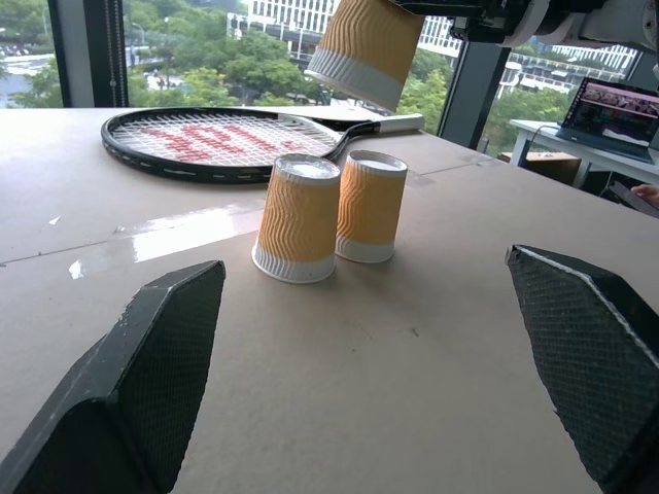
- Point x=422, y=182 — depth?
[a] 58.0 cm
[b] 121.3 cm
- a
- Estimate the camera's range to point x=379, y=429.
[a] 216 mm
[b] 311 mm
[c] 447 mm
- a
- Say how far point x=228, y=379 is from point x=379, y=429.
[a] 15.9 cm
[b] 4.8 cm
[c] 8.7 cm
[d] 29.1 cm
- c
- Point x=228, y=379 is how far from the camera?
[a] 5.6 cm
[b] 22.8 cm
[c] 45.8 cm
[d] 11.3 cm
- b
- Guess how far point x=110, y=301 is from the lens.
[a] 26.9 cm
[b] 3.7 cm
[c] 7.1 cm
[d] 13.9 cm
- a
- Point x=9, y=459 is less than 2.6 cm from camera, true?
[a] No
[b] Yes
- a
